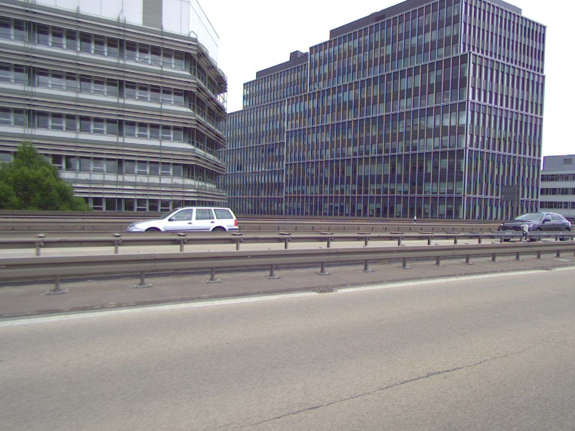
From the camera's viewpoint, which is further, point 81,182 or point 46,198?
point 81,182

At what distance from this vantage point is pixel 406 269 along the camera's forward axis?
9365mm

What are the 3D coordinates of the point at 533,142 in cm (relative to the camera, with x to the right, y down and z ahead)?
(5197, -1477, 7564)

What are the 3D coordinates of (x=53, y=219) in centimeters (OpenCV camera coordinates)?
(-1140, 17, 1839)

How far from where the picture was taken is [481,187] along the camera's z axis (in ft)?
226

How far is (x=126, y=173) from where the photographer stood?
43451 mm

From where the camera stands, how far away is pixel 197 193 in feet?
167

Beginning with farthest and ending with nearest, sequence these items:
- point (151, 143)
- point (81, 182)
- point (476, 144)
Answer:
1. point (476, 144)
2. point (151, 143)
3. point (81, 182)

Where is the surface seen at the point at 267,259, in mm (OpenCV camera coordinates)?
(-402, 887, 7756)

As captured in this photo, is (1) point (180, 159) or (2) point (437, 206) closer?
(1) point (180, 159)

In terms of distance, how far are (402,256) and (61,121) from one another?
4294cm

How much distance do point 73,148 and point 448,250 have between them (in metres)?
41.6

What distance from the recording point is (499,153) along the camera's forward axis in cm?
7084

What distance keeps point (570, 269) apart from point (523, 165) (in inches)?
3021

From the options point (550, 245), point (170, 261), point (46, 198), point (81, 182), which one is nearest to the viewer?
point (170, 261)

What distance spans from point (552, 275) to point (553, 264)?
2677mm

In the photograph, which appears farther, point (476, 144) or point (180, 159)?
point (476, 144)

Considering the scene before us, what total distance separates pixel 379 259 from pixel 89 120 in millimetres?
41617

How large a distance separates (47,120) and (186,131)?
560 inches

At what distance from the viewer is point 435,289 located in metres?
7.49

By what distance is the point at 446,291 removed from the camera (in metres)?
7.24

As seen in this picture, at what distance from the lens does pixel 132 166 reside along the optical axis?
43605 mm

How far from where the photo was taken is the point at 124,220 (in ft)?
65.0
